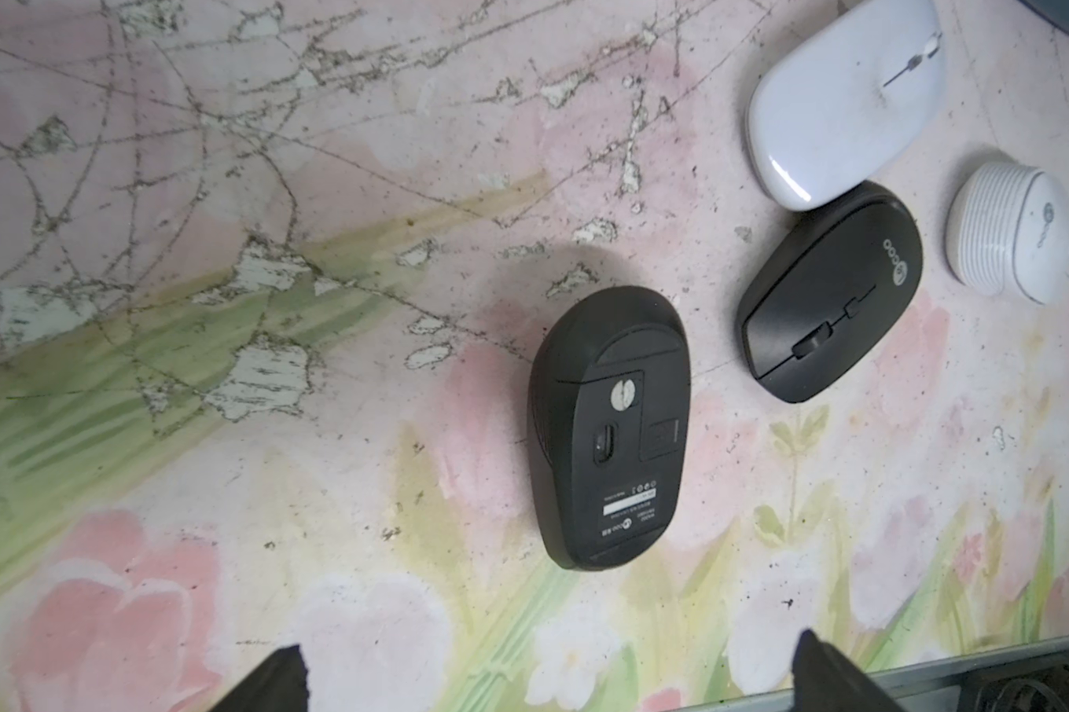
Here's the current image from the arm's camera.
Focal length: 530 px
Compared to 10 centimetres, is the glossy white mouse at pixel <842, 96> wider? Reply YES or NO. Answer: NO
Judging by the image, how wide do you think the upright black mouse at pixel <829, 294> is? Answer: approx. 6 centimetres
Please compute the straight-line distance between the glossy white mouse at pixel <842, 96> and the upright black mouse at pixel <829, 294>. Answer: approx. 7 centimetres
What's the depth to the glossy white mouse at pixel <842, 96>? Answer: approx. 20 centimetres
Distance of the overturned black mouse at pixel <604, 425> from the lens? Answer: approx. 17 centimetres
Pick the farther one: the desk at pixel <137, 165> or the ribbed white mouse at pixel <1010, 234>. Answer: the ribbed white mouse
